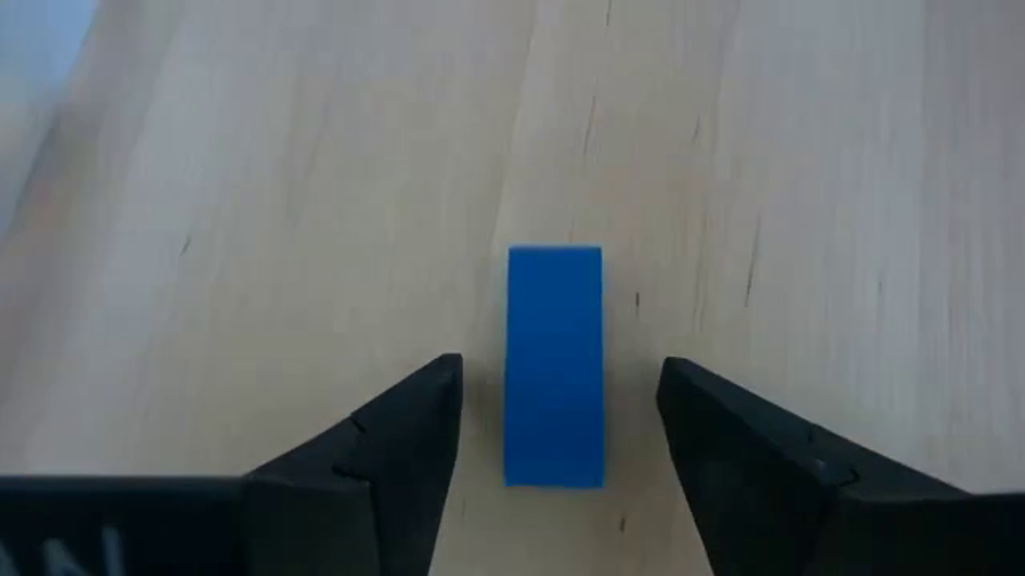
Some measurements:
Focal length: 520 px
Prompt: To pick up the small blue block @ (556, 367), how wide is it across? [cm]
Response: I'd say 2.0 cm.

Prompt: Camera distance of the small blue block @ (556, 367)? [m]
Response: The depth is 0.104 m.

